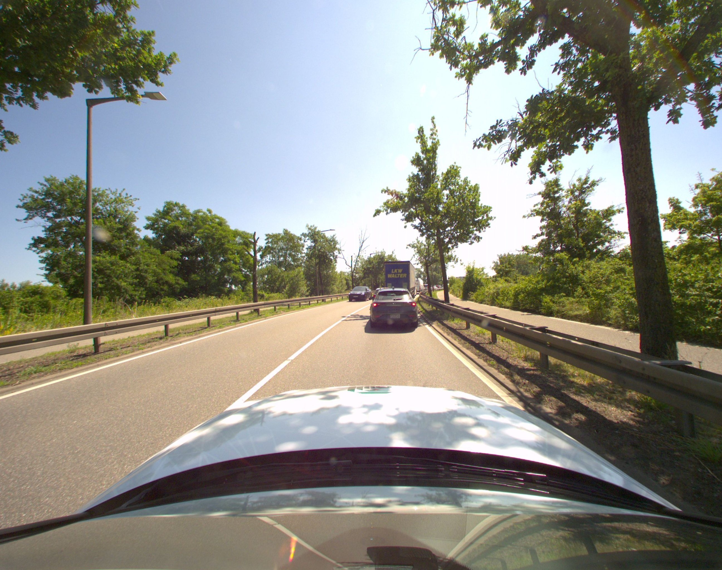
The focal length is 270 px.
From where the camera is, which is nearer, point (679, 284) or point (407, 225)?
point (679, 284)

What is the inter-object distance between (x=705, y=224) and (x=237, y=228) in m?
35.8

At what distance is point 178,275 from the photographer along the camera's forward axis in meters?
26.7

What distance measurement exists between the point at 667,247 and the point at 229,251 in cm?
3205

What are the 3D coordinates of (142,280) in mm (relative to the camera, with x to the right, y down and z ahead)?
(-17714, -252, 21398)

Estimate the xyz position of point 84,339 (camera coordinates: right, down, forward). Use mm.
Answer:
(-6004, 1174, 5757)

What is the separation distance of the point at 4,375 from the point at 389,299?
8399mm

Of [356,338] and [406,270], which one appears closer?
[356,338]

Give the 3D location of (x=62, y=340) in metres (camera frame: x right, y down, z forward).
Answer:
(-6.00, 1.12, 5.34)

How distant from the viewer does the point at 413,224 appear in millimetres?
15777

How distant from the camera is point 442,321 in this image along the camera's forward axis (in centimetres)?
997

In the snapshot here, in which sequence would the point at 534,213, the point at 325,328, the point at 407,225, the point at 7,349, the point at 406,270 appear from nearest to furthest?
the point at 7,349
the point at 325,328
the point at 534,213
the point at 407,225
the point at 406,270

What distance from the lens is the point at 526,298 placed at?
12.0 m

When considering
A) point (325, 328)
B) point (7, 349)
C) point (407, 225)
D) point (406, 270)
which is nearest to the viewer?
point (7, 349)

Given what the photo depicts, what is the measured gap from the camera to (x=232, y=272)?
30.1 m

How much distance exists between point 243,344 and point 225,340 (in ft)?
3.48

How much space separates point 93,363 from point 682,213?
14504 mm

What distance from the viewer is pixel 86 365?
210 inches

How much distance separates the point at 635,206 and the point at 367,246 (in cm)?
3611

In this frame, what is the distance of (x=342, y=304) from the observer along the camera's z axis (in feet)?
79.4

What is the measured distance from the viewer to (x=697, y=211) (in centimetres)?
727

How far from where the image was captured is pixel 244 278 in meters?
31.6

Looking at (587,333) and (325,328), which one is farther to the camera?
(325,328)
